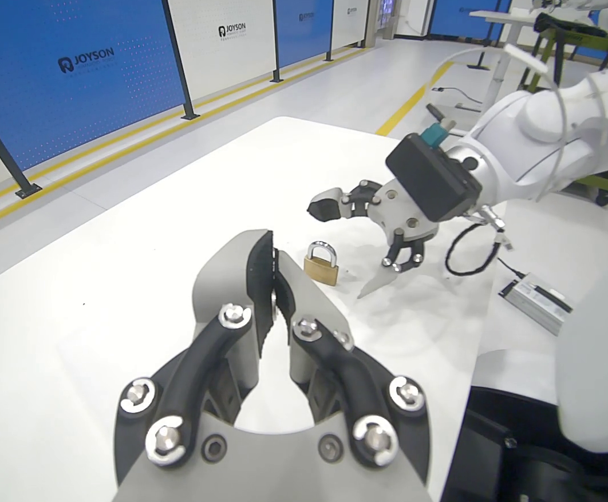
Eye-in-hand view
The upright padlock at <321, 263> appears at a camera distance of 13.6 in.
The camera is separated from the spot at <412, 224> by 11.6 in.
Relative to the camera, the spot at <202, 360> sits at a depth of 2.9 in.
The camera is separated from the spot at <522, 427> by 20.8 in.
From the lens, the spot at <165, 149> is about 75.9 in away.
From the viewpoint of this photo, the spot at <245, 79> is 115.1 in away.
